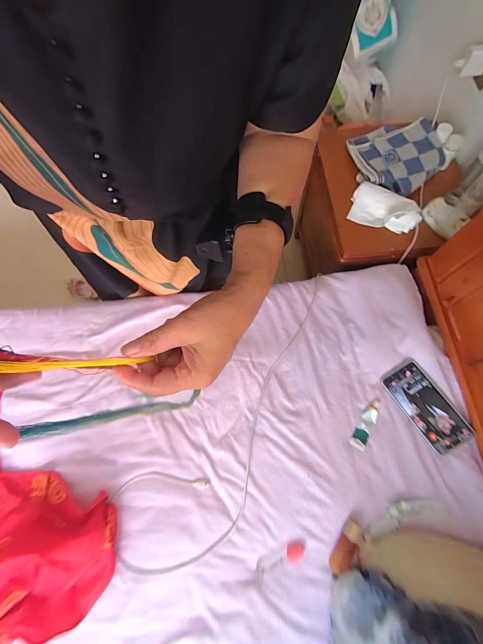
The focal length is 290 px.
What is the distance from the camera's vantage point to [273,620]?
46.3 cm

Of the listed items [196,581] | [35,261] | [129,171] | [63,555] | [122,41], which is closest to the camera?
[122,41]

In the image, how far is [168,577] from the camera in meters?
0.49

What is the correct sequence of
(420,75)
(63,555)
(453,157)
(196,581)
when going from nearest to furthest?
(63,555) → (196,581) → (453,157) → (420,75)

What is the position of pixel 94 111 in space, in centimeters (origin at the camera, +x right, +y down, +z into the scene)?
(-9.3, -13.4, 18.1)

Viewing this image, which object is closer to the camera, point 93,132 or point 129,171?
point 93,132

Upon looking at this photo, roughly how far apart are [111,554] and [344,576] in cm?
38.6

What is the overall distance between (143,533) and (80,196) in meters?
0.54

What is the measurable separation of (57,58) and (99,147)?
0.05 metres

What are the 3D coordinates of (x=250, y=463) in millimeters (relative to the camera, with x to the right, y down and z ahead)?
(16, 265, 535)

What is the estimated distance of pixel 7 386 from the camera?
0.663ft

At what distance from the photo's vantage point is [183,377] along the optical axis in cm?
23.3

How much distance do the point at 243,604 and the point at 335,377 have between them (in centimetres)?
41.2

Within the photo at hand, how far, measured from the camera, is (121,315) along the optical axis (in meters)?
0.66

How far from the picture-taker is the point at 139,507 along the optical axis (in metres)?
0.51

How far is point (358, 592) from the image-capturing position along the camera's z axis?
436 mm

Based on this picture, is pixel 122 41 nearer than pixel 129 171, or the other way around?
pixel 122 41

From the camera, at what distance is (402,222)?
70.2 centimetres

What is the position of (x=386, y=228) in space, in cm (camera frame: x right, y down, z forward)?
(36.9, -23.8, 72.6)

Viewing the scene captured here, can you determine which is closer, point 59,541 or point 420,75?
point 59,541

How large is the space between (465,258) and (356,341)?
9.70 inches

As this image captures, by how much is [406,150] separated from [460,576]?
895 mm

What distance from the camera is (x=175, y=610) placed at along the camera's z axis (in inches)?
18.76
